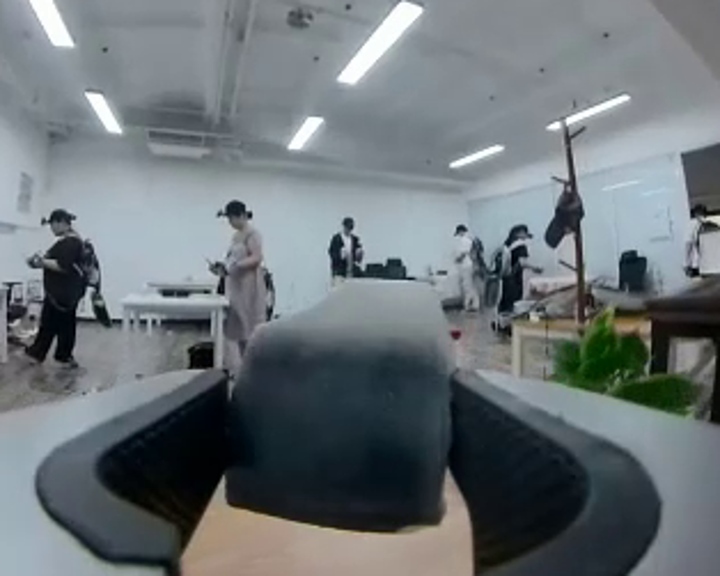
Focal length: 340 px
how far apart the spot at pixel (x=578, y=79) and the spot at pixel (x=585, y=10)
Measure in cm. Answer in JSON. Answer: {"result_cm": 163.3}
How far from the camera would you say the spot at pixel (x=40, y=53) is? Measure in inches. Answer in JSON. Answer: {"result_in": 96.3}
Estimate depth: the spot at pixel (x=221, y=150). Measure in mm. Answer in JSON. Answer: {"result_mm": 5166}
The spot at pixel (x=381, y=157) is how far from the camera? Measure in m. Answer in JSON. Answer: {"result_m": 6.312}
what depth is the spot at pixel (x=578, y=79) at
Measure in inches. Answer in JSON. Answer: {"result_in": 157.7}
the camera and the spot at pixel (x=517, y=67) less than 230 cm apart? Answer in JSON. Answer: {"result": false}
